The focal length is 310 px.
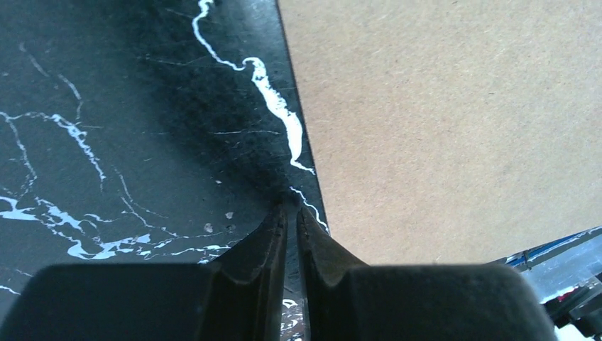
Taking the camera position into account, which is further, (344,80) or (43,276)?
(344,80)

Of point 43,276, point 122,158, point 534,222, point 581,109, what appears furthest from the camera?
point 534,222

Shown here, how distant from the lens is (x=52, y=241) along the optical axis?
11.7cm

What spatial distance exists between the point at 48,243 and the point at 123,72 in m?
0.080

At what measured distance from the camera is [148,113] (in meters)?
0.094

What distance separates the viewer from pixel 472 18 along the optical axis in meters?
0.104

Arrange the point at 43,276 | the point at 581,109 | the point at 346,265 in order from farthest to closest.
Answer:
the point at 581,109 > the point at 346,265 > the point at 43,276

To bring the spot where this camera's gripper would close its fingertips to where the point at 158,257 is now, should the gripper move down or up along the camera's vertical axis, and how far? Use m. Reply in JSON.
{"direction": "down", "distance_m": 0.022}

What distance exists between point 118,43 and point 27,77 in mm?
25

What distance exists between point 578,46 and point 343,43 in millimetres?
107

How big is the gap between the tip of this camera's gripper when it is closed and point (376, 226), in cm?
6.2

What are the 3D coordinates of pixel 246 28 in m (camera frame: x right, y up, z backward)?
(-0.014, 0.041, -0.086)

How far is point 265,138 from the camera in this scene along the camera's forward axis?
0.378 feet

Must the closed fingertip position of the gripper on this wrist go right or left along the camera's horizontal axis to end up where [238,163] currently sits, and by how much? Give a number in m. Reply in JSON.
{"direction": "left", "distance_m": 0.020}

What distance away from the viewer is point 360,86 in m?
0.110

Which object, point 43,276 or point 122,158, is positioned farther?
point 122,158

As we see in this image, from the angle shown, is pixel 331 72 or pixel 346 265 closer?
pixel 346 265

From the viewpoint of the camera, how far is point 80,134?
9.2 cm

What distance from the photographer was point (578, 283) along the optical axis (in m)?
0.691

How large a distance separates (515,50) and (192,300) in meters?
0.144

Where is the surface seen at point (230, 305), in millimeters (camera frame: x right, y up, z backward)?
(-10, -20, -46)

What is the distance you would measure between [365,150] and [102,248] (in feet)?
0.394

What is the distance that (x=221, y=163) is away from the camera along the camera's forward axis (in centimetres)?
11.7

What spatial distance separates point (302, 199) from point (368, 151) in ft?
0.128

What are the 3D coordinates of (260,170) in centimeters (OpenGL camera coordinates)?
(-1.4, 0.1, -12.6)

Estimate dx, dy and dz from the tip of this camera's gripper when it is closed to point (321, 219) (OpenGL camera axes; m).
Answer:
(0.017, -0.007, -0.016)

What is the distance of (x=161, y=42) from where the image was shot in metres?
0.082
